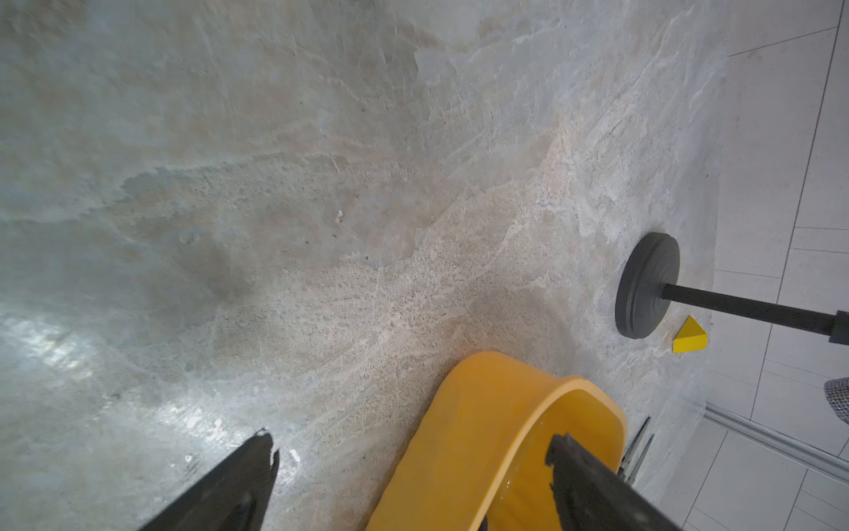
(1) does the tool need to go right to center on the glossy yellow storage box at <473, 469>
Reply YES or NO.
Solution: YES
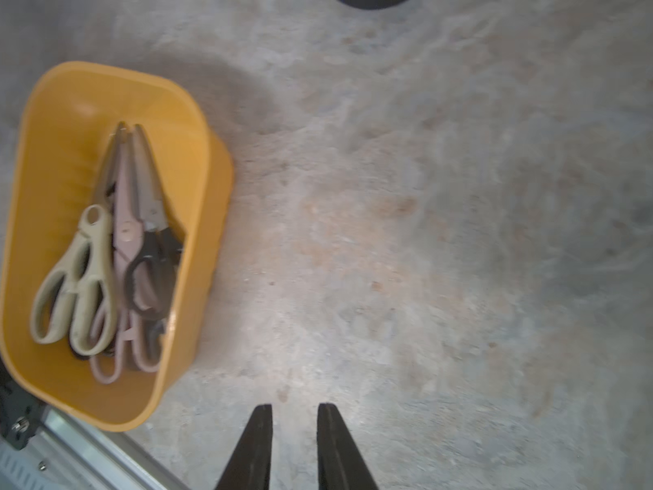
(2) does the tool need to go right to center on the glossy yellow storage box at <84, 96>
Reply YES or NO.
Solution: NO
